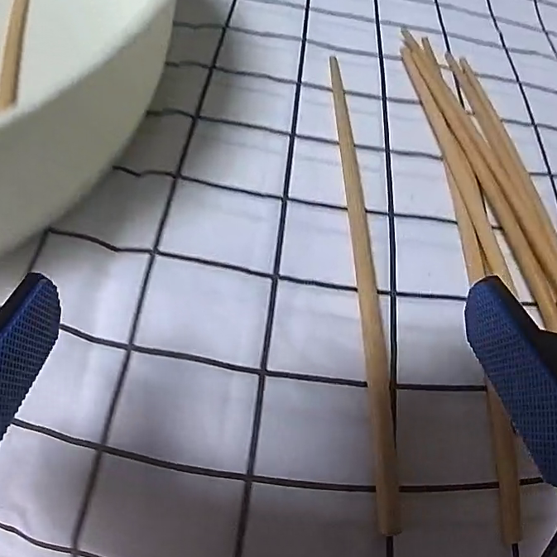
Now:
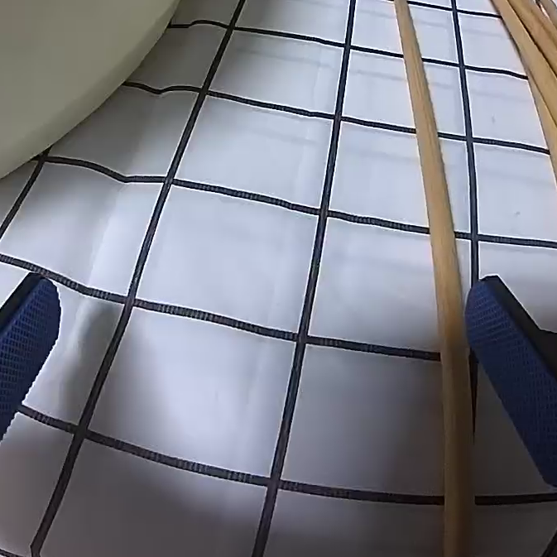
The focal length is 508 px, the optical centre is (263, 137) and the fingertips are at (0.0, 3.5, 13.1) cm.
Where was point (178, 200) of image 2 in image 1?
[162, 268]
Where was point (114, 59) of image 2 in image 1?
[108, 153]
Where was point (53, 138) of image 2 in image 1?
[56, 215]
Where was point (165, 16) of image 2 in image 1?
[145, 109]
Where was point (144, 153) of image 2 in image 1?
[131, 228]
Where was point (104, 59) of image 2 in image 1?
[101, 154]
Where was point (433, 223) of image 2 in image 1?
[360, 283]
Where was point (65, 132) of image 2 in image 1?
[66, 209]
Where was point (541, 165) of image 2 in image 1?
[450, 234]
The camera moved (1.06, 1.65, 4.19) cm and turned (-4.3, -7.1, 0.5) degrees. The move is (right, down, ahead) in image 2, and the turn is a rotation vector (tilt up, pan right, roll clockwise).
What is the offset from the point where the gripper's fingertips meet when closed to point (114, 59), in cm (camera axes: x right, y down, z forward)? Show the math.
Same point in image 1: (108, 153)
Lens distortion: small
Corrected for the turn = (108, 153) rotated by (4.3, 7.1, -0.5) degrees = (175, 116)
Parallax in x = 175 - 114 = 61 px
Pixels from centre = 175 - 263 = -88 px
Depth = (focal length · move right - pixels from centre · move ahead) / parallax = (508 · 1.06 - (-88) · 4.19) / 61 = (538.48 - (-368.72)) / 61 = 907.2 / 61 = 14.9 cm
Right of the camera ≈ -4.5 cm
Down from the camera ≈ -2.4 cm
From the fingertips = (right, down, depth) - fingertips = (-4.5, -2.4, 14.9) - (0.0, 3.5, 13.1) = (-4.5, -5.9, 1.8) cm
Between the fingers? no
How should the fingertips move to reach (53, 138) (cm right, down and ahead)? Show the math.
Same point in image 1: (56, 215)
Lens distortion: large, but it has little effect on this depth
Corrected for the turn = (56, 215) rotated by (4.3, 7.1, -0.5) degrees = (128, 175)
Parallax in x = 128 - 53 = 75 px
Pixels from centre = 128 - 263 = -135 px
Depth = (focal length · move right - pixels from centre · move ahead) / parallax = (508 · 1.06 - (-135) · 4.19) / 75 = (538.48 - (-565.65)) / 75 = 1104.13 / 75 = 14.7 cm
Right of the camera ≈ -6.5 cm
Down from the camera ≈ 0.0 cm
From the fingertips = (right, down, depth) - fingertips = (-6.5, 0.0, 14.7) - (0.0, 3.5, 13.1) = (-6.5, -3.5, 1.6) cm
Between the fingers? no
